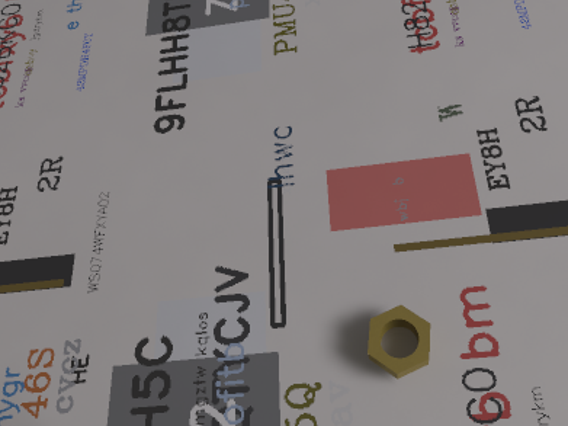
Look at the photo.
Q: i need the depth for the nut at <408, 323>
A: 7.1 in.
Q: how far away is the spot at pixel <426, 85> from the camera in this shot
A: 9.0 in.
Q: Estimate the camera's range to the spot at pixel <44, 143>.
A: 10.0 in.
Q: Which is closest to the camera between the spot at pixel <64, 156> and the spot at pixel <435, 210>?
A: The spot at pixel <435, 210>.
Q: Estimate the camera's range to the spot at pixel <244, 268>.
A: 8.2 in.
Q: Please tell me the depth of the spot at pixel <132, 246> as seen from the camera.
A: 8.8 in.
